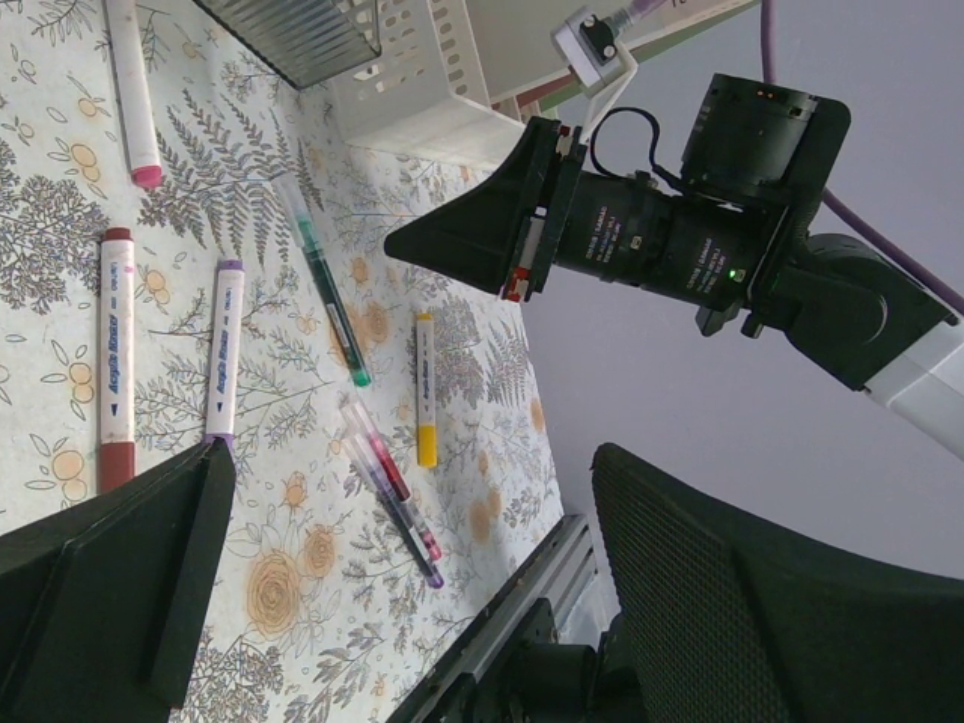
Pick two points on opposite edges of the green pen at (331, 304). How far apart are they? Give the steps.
Real span ≈ 14.3 cm
Endpoints: (282, 173), (362, 387)
Span in the image = √((362 - 282)² + (387 - 173)²) = 228 px
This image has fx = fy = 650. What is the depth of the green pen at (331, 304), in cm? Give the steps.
Depth = focal length · real span / span in the image = 650 · 14.3 / 228 = 40.8 cm
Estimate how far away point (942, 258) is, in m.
0.641
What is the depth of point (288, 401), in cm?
36.6
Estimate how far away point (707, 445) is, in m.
0.763
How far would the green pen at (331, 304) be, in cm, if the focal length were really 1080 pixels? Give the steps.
Depth = focal length · real span / span in the image = 1080 · 14.3 / 228 = 67.7 cm
